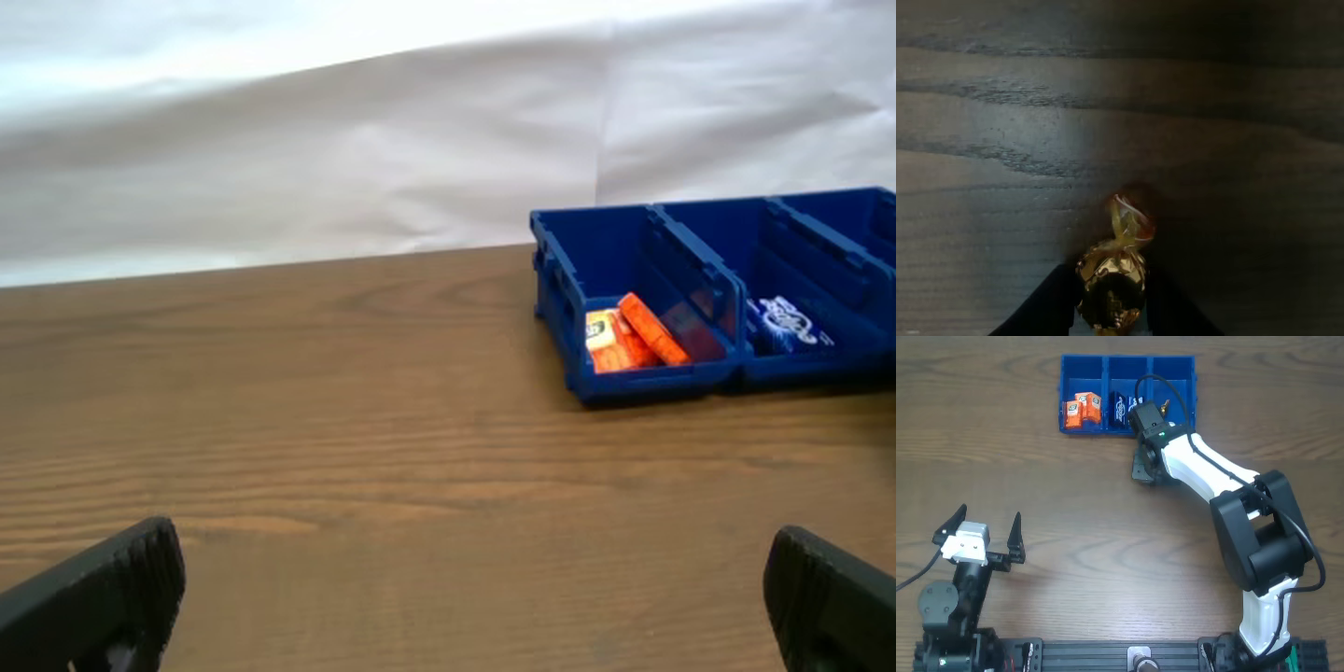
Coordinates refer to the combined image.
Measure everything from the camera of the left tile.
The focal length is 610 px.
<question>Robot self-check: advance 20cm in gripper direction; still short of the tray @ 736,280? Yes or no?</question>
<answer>yes</answer>
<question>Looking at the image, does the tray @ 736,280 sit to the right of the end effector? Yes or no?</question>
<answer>yes</answer>
